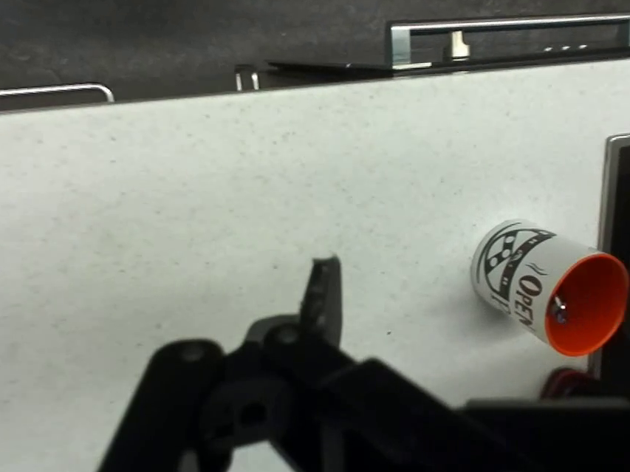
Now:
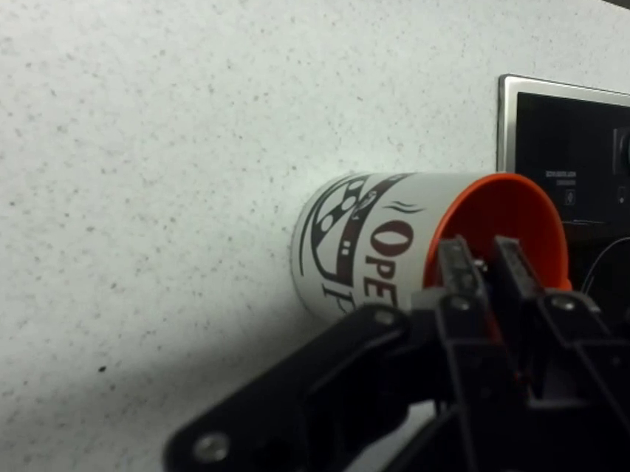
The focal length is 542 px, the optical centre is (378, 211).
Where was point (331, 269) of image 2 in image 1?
[496, 288]
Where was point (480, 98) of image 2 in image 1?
[592, 156]
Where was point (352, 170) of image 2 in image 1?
[506, 220]
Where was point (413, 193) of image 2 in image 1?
[543, 259]
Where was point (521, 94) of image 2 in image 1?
[623, 148]
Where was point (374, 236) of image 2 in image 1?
[521, 281]
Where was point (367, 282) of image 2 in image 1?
[516, 303]
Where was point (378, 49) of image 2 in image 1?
[524, 145]
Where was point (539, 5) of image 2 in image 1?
out of view
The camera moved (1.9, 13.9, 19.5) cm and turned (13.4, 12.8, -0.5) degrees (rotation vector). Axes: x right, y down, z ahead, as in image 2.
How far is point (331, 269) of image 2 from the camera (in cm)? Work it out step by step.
In image 1: (496, 288)
Lens distortion: small
Corrected for the turn = (496, 288) rotated by (-13.4, -12.8, 0.5) degrees = (375, 422)
Disparity in y = 422 - 269 = 153 px
Pixels from centre = 422 - 211 = 211 px
Depth = (focal length * move down - pixels from centre * move ahead) / disparity = (542 * 13.9 - 211 * 19.5) / 153 = (7533.8 - 4114.5) / 153 = 3419.3 / 153 = 22.3 cm
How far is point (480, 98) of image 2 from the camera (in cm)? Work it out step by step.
In image 1: (592, 156)
Lens distortion: small
Corrected for the turn = (592, 156) rotated by (-13.4, -12.8, 0.5) degrees = (461, 285)
Disparity in y = 285 - 98 = 187 px
Pixels from centre = 285 - 211 = 74 px
Depth = (focal length * move down - pixels from centre * move ahead) / disparity = (542 * 13.9 - 74 * 19.5) / 187 = (7533.8 - 1443) / 187 = 6090.8 / 187 = 32.6 cm
